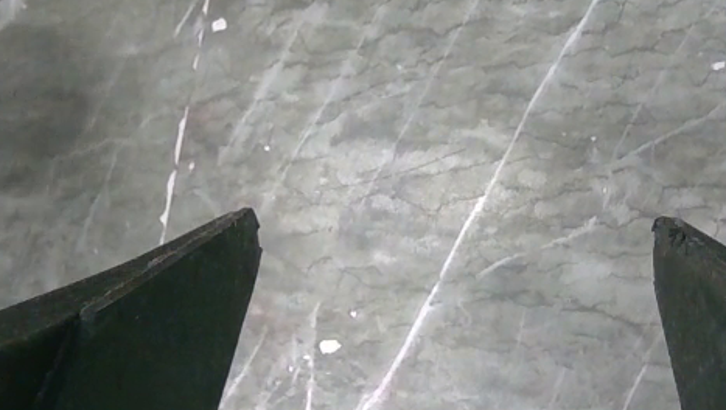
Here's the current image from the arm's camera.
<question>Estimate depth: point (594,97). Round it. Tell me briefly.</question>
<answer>Roughly 9 in from the viewpoint.</answer>
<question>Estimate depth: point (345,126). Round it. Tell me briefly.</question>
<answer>Roughly 10 in from the viewpoint.</answer>
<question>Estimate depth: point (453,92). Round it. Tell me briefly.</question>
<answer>Roughly 10 in from the viewpoint.</answer>
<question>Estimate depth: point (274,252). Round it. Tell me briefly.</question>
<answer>Roughly 11 in from the viewpoint.</answer>
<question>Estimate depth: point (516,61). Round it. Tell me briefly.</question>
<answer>Roughly 9 in from the viewpoint.</answer>
